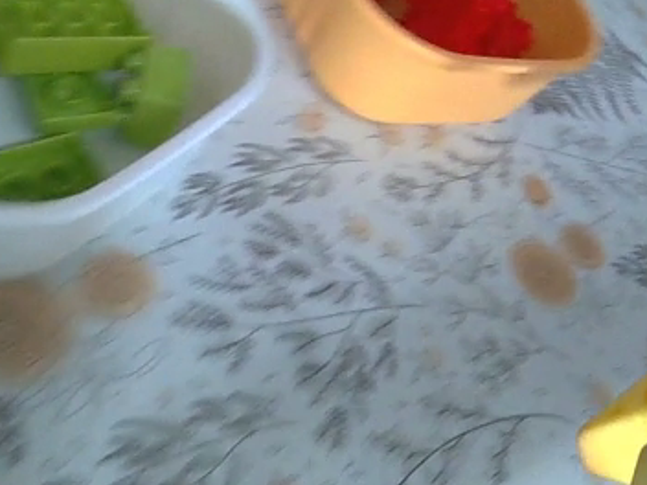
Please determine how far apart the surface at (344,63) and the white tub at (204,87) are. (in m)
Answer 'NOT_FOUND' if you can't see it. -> around 0.08 m
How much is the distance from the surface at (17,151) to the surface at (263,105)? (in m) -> around 0.13 m
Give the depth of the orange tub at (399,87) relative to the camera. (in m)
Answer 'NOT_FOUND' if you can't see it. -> around 0.34 m
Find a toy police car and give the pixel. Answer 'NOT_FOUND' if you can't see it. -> NOT_FOUND
